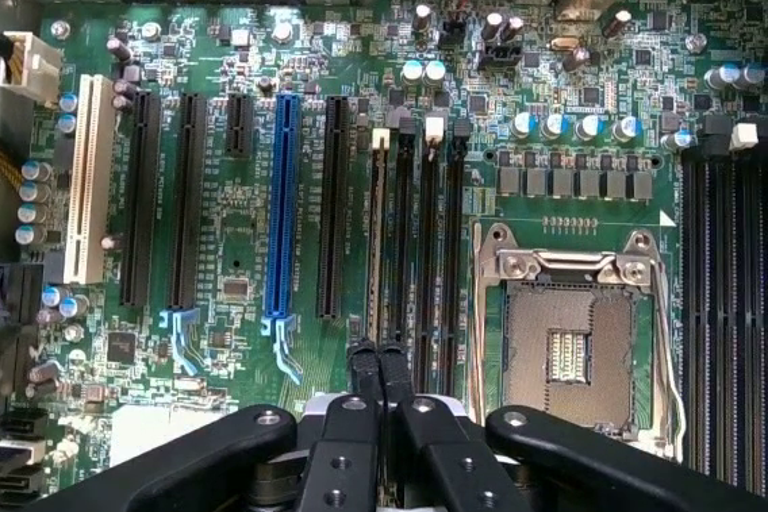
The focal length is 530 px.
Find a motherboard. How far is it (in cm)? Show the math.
Location: (423, 174)
Opposite edges: (17, 239), (681, 204)
Span in pixels = sqrt((681 - 17)**2 + (239 - 204)**2) = 665 px
Actual span ~ 27.1 cm
Depth = focal length * actual span / span in pixels = 530 * 27.1 / 665 = 21.6 cm
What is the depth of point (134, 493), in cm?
7.9
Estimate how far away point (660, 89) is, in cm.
21.5
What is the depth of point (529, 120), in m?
0.21
